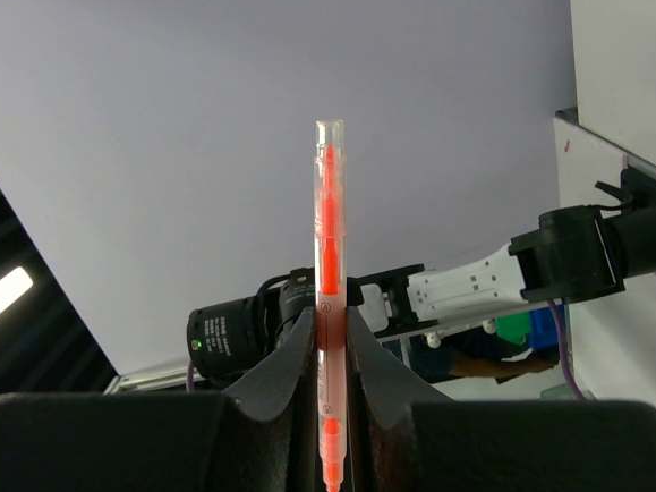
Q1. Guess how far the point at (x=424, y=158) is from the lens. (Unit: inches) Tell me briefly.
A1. The point at (x=424, y=158) sits 27.1in from the camera.

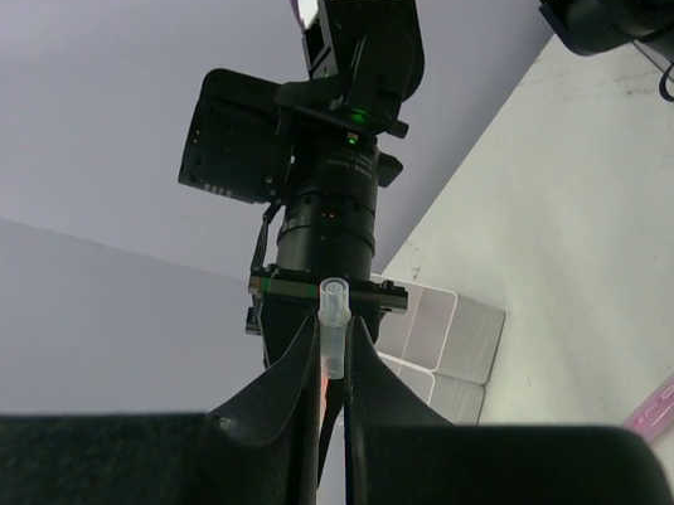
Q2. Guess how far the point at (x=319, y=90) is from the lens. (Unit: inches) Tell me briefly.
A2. The point at (x=319, y=90) sits 10.9in from the camera.

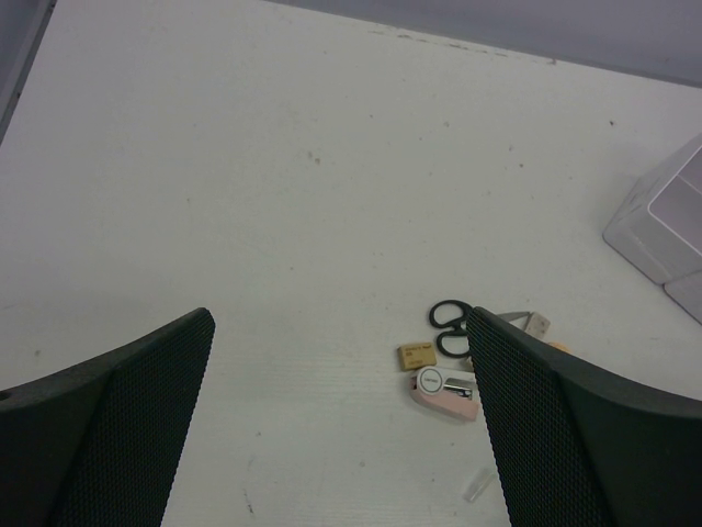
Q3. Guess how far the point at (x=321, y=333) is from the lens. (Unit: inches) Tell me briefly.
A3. The point at (x=321, y=333) sits 15.9in from the camera.

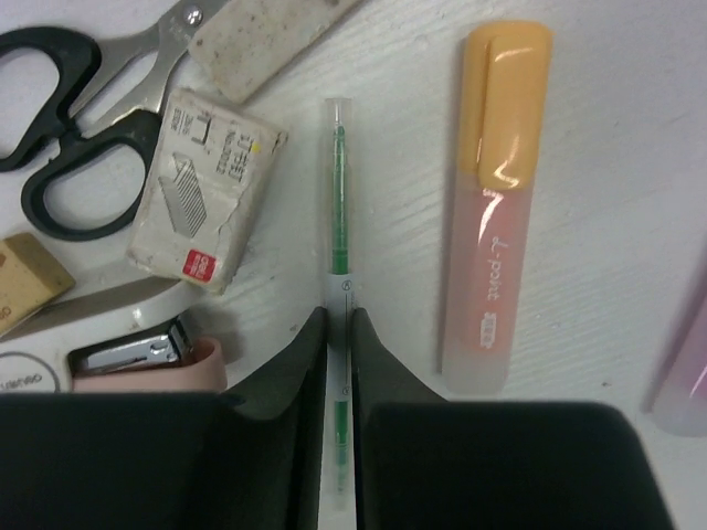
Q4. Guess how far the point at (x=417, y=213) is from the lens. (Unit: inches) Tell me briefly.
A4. The point at (x=417, y=213) sits 5.6in from the camera.

